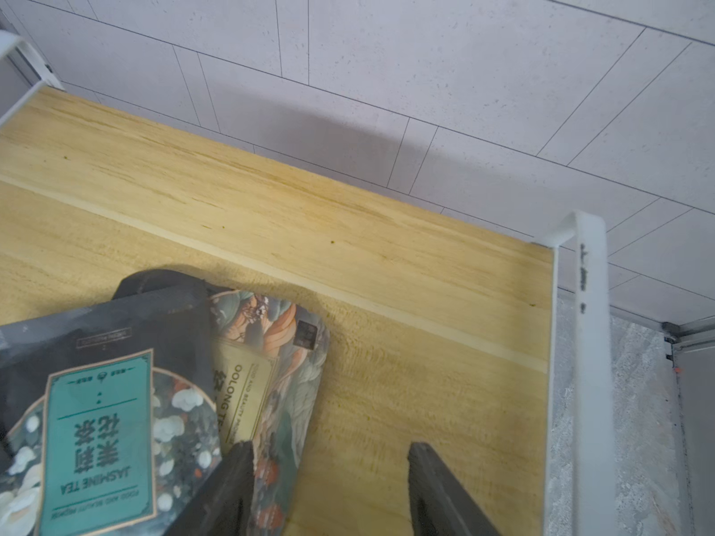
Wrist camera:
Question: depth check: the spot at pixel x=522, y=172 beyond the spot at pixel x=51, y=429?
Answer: Yes.

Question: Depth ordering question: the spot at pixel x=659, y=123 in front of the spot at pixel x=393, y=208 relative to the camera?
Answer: No.

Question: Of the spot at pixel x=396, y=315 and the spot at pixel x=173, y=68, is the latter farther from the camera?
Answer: Yes.

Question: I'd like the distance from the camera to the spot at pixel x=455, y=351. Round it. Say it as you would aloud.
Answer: Thirteen centimetres.

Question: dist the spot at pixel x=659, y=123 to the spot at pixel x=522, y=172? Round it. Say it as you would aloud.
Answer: Twelve centimetres.

